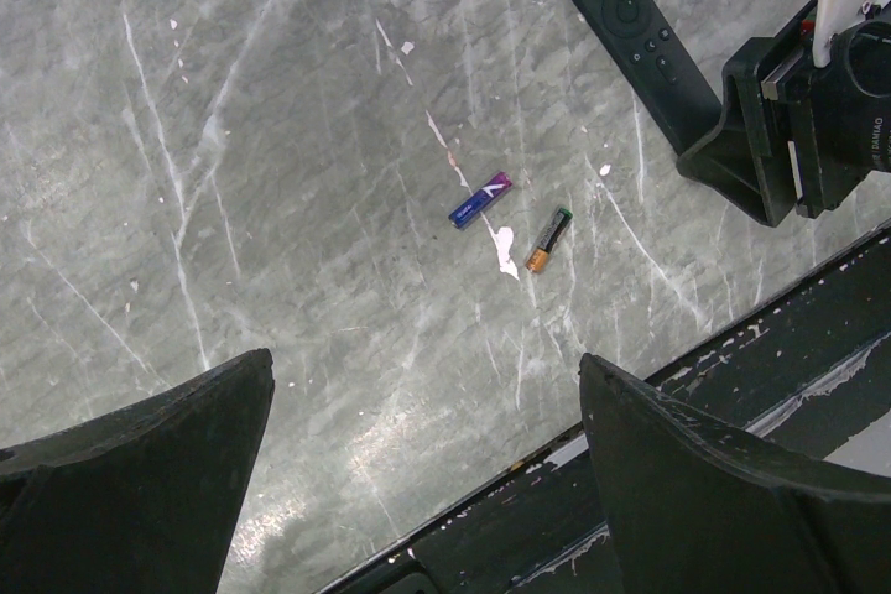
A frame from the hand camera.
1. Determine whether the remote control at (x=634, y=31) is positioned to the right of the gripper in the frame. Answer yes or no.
yes
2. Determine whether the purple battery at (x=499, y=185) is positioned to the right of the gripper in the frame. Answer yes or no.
yes
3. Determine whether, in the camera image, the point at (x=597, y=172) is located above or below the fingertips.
above
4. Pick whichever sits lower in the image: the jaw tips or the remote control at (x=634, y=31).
the jaw tips
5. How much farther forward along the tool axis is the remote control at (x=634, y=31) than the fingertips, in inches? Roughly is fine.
10
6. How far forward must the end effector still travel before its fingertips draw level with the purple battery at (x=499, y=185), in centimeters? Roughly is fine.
17
